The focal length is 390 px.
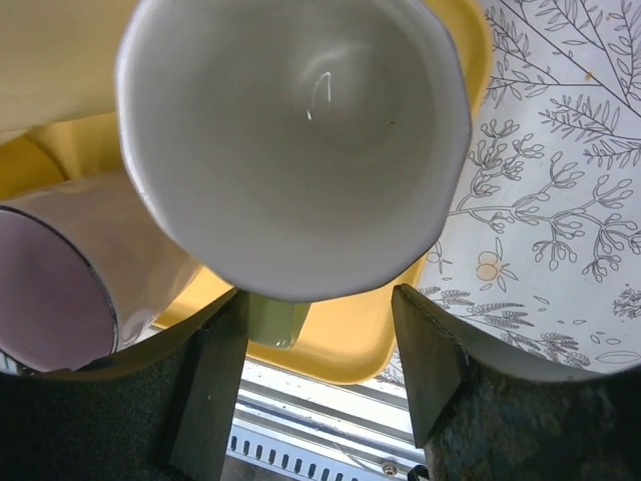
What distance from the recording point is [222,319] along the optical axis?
0.109m

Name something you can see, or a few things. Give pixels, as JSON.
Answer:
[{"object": "pale green-white cup", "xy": [300, 140]}]

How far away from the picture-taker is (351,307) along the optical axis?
0.771ft

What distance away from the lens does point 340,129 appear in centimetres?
17.9

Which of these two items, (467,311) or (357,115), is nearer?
(357,115)

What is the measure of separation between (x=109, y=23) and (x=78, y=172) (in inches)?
4.44

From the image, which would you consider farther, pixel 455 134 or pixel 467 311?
pixel 467 311

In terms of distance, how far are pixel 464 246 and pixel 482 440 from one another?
15.2cm

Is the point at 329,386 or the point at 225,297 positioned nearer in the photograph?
the point at 225,297

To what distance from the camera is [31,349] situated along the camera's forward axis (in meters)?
0.192

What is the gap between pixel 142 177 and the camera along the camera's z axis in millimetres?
101

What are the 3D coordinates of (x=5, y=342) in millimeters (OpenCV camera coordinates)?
(-155, 47, 188)

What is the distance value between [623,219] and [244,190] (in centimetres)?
17.9

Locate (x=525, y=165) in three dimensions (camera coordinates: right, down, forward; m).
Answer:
(0.095, -0.038, 0.185)

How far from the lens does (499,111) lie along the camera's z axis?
0.585 feet

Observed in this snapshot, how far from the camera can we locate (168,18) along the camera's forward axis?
9.0 cm

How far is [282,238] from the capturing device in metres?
0.107

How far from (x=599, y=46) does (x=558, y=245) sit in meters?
0.089
